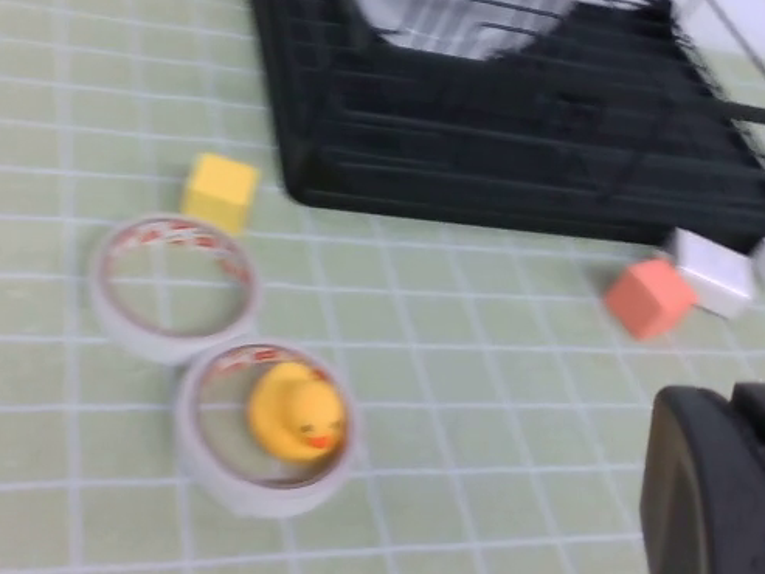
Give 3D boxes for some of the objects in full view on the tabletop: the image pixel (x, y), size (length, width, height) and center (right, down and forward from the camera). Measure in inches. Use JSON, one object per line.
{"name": "yellow block", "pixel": [219, 190], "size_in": [1.5, 1.3, 1.5], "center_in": [-3.9, -2.0, 21.7]}

